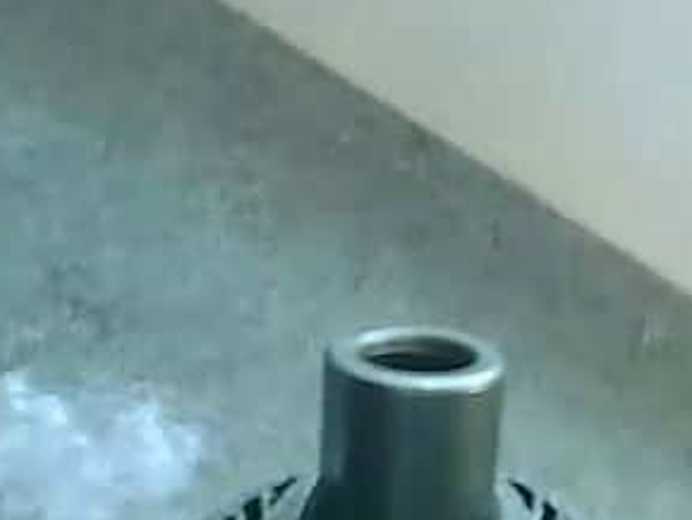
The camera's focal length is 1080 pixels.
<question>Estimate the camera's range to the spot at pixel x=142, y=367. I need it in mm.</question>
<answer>439 mm</answer>
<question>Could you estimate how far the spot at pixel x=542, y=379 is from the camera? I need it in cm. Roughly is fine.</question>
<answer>46 cm</answer>
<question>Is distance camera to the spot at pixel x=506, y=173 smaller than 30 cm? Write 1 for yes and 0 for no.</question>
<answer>0</answer>
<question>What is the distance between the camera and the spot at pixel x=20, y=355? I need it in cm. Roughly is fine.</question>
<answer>44 cm</answer>
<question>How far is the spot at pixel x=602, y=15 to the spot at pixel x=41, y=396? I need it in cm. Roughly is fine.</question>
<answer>27 cm</answer>
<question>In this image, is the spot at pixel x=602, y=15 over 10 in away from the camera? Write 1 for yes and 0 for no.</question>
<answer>1</answer>
